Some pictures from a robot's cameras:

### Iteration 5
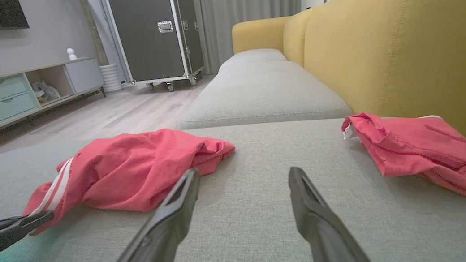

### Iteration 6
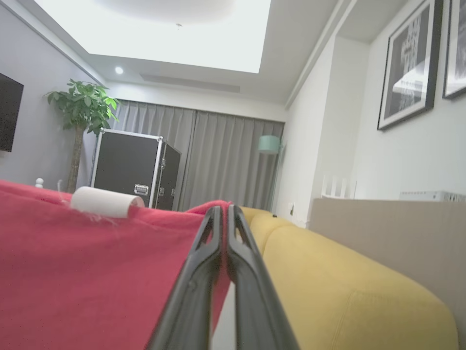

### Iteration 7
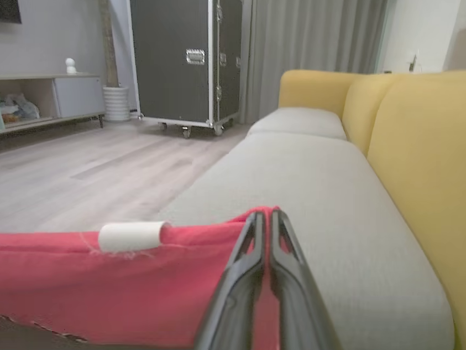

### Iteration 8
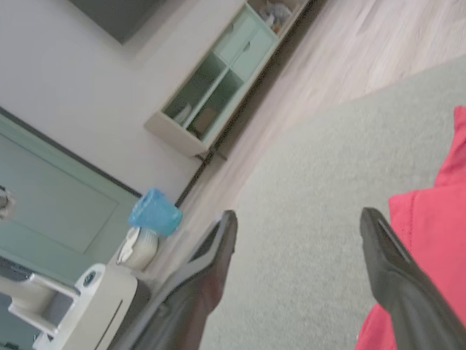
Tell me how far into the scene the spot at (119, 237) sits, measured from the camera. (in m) 2.20 m
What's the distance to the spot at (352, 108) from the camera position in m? 0.38 m
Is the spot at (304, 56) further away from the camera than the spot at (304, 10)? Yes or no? No
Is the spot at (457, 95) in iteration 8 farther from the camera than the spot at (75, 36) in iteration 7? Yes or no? No
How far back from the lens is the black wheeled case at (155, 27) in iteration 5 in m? 2.53 m
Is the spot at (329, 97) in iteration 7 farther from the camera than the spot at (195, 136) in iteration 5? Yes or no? Yes
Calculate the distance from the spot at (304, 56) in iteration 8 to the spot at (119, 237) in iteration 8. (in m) 1.73 m
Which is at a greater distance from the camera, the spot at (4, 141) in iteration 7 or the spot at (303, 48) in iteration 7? The spot at (303, 48) in iteration 7
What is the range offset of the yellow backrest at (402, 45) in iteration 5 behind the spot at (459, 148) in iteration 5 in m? 0.30 m
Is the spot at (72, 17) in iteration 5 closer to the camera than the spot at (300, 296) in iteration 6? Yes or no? No
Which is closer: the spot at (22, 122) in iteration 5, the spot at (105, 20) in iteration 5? The spot at (22, 122) in iteration 5
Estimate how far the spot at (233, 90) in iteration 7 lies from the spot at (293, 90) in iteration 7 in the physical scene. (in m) 0.76 m
